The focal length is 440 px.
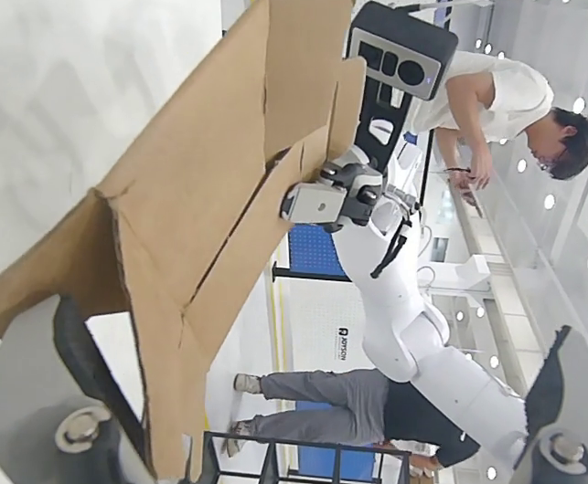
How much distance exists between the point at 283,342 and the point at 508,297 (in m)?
3.447

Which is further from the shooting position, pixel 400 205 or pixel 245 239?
pixel 400 205

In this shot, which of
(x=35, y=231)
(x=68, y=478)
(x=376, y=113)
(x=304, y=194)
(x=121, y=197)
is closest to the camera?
(x=68, y=478)

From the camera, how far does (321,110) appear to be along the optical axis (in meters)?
0.199

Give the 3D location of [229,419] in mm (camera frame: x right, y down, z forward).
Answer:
(-410, 1115, 2675)

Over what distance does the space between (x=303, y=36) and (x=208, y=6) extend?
0.433 metres

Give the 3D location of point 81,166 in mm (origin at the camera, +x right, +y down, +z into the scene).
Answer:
(-146, -51, 323)

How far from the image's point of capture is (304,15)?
15.6cm

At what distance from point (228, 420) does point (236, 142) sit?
2.755 m

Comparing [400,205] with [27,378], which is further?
[400,205]

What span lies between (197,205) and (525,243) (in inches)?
256.23

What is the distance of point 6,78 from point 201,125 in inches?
7.01

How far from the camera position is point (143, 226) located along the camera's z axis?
0.410ft

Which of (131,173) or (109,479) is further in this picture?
(131,173)

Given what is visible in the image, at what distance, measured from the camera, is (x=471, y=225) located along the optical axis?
20.434 feet

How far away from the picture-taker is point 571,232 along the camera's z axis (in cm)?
490.1

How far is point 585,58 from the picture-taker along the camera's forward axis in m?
5.014

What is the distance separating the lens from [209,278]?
0.582 ft

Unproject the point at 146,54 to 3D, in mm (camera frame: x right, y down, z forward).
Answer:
(-124, -158, 404)

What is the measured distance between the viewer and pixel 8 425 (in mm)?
81

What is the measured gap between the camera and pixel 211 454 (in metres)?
2.221

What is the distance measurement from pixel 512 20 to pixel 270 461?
22.568 ft

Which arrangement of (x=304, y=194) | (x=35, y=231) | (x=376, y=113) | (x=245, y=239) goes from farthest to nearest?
(x=376, y=113) > (x=35, y=231) > (x=304, y=194) > (x=245, y=239)
